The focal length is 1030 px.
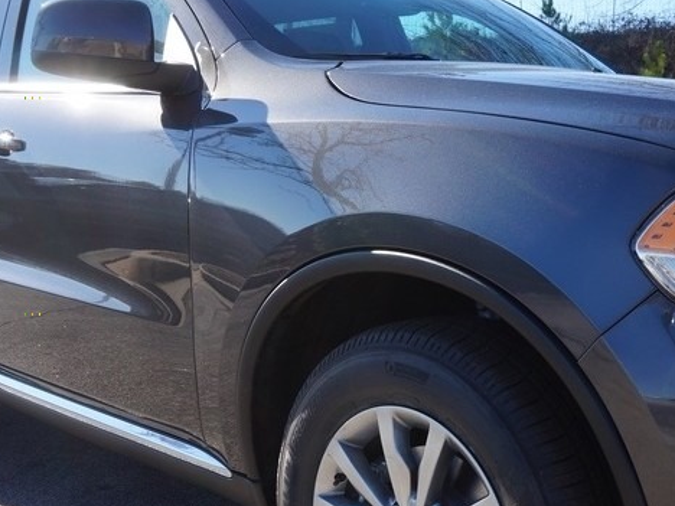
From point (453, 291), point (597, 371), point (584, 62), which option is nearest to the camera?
point (597, 371)

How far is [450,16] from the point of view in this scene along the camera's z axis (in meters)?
3.02

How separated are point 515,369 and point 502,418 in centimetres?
10

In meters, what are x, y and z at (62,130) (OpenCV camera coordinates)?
(-0.70, -0.31, 2.82)

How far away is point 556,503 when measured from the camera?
1660 mm

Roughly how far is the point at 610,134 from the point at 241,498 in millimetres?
1220

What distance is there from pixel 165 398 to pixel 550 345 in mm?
1175

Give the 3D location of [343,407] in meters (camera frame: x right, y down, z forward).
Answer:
(0.01, 0.30, 2.03)

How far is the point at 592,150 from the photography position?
1704 millimetres

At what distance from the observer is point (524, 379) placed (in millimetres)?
1764

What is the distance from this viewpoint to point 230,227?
2.26m

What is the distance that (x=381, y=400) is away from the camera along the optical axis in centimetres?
196

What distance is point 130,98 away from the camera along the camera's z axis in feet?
8.64

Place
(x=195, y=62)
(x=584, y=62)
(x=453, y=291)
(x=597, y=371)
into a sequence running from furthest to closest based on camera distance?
(x=584, y=62) > (x=195, y=62) > (x=453, y=291) > (x=597, y=371)

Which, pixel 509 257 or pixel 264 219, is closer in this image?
pixel 509 257

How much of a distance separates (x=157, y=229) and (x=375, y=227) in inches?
27.3

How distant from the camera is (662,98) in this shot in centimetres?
186

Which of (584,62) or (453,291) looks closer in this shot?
(453,291)

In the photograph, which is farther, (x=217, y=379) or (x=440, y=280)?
(x=217, y=379)

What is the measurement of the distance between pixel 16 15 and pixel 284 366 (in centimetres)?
168

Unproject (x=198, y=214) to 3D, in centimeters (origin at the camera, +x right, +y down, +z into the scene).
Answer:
(-30, -8, 235)

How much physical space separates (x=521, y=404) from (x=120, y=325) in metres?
1.22

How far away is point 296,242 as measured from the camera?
2.11 m
